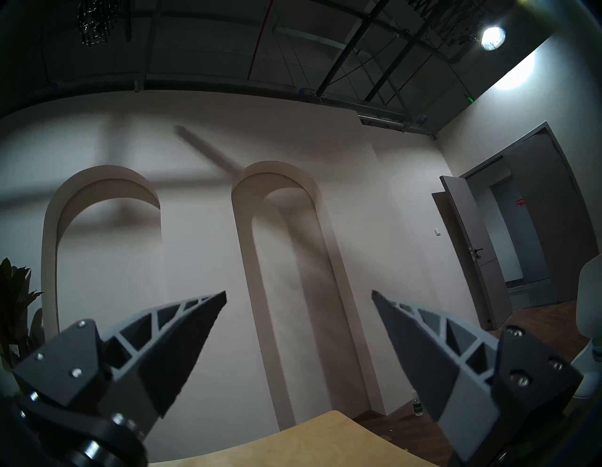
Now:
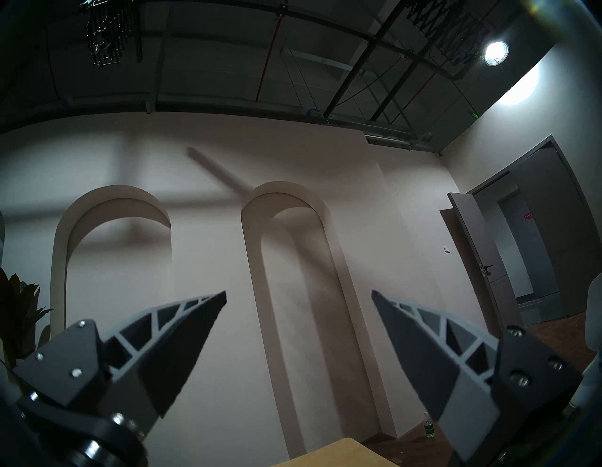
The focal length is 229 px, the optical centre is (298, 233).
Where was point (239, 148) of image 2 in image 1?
[229, 127]
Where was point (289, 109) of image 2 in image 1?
[281, 87]
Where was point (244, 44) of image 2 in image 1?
[236, 22]
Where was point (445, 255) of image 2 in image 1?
[436, 237]
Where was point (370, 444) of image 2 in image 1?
[360, 422]
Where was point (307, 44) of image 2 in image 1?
[301, 22]
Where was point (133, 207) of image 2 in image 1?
[122, 188]
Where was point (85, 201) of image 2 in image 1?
[73, 183]
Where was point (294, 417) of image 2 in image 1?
[285, 394]
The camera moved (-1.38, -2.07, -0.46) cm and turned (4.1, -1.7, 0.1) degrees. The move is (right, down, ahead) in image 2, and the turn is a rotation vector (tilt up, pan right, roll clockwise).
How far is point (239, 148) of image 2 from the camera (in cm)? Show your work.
Same point in image 1: (229, 127)
Lens distortion: small
With the camera's turn undone = (229, 127) rotated by (-4.1, 1.7, -0.1) degrees = (238, 147)
Disparity in x = 238 - 239 = -1 px, too small to triangulate
Depth ≈ 201.3 cm
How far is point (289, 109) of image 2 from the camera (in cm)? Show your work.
Same point in image 1: (281, 87)
Lens distortion: too large to triangulate
Depth ≈ 252.8 cm
